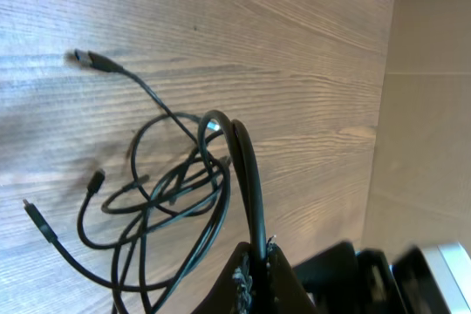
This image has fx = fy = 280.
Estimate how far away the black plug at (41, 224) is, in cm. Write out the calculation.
Real size ≈ 5.1 cm
Endpoints: (24, 200), (54, 241)
Apparent size = √((54 − 24)² + (241 − 200)²) = 51 px
Depth = focal length × real size / apparent size = 280 × 5.1 / 51 = 28.0 cm
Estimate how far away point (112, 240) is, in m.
0.332
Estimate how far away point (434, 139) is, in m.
0.802
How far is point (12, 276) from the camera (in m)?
0.267
